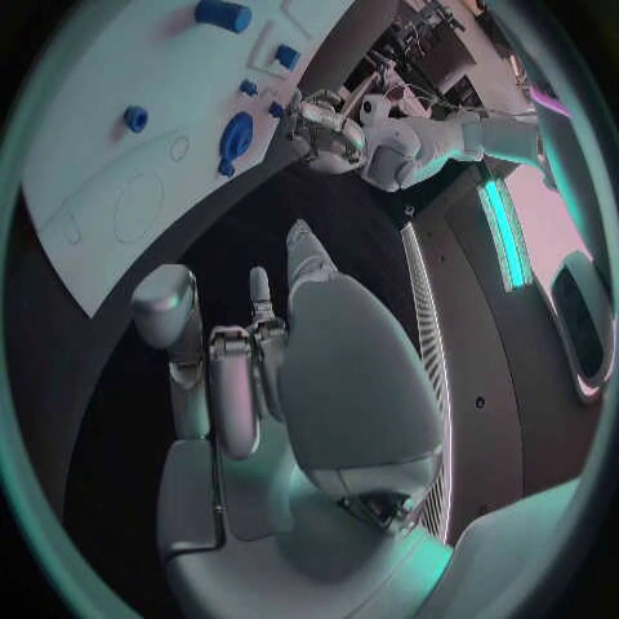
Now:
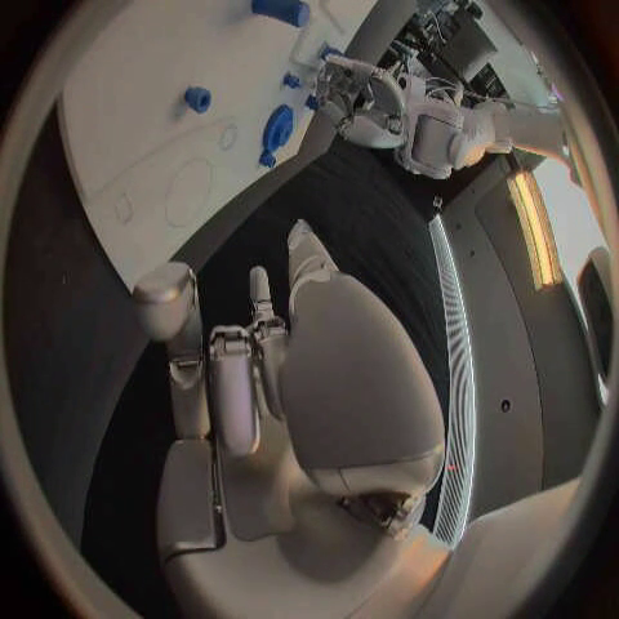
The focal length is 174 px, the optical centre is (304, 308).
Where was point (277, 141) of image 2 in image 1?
[235, 150]
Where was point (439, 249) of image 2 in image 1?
[410, 255]
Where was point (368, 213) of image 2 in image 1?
[339, 220]
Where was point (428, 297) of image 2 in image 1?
[399, 301]
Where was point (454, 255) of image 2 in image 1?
[425, 260]
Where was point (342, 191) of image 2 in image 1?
[313, 199]
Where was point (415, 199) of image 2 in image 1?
[387, 207]
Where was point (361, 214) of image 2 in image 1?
[332, 222]
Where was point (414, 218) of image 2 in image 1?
[386, 225]
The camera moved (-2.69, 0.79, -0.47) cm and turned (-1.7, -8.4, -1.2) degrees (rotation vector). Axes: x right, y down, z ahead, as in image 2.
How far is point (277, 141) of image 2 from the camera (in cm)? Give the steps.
Match in image 1: (235, 150)
Lens distortion: too large to triangulate
Depth by eye ≈ 20.4 cm
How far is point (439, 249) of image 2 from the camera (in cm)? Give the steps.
Match in image 1: (410, 255)
Lens distortion: too large to triangulate
Depth by eye ≈ 176.9 cm
